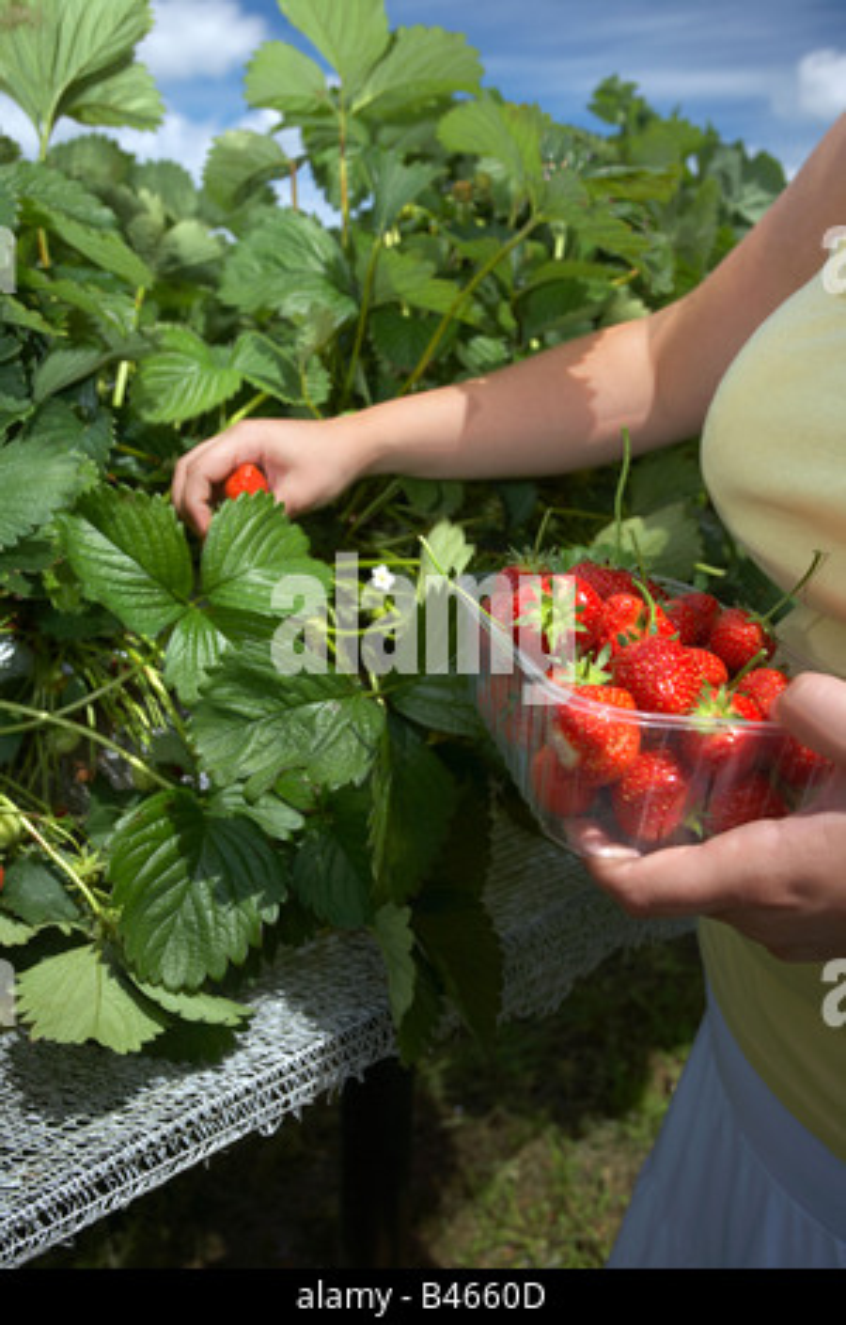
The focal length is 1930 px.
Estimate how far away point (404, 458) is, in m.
0.992
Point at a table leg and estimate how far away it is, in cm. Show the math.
Pixel: (376, 1165)
Edge pixels: (370, 1267), (384, 1061)
Apparent size = sqrt((384 - 370)^2 + (1267 - 1061)^2) = 206 px
Real size: about 13.0 cm
Depth = focal length * real size / apparent size = 1930 * 13.0 / 206 = 121.8 cm
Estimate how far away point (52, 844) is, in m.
0.932
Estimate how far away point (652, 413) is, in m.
1.006
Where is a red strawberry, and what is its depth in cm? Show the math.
Pixel: (596, 731)
Edge pixels: (590, 686), (602, 782)
Apparent size = sqrt((602 - 590)^2 + (782 - 686)^2) = 97 px
Real size: about 3.9 cm
Depth = focal length * real size / apparent size = 1930 * 3.9 / 97 = 77.6 cm
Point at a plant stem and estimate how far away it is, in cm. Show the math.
Pixel: (463, 300)
Edge pixels: (401, 393), (531, 218)
Apparent size = sqrt((531 - 401)^2 + (393 - 218)^2) = 218 px
Real size: about 11.6 cm
Depth = focal length * real size / apparent size = 1930 * 11.6 / 218 = 102.7 cm
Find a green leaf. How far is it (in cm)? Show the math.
Pixel: (463, 914)
Edge pixels: (469, 771), (483, 1041)
Apparent size = sqrt((483 - 469)^2 + (1041 - 771)^2) = 270 px
Real size: about 13.4 cm
Depth = focal length * real size / apparent size = 1930 * 13.4 / 270 = 95.8 cm
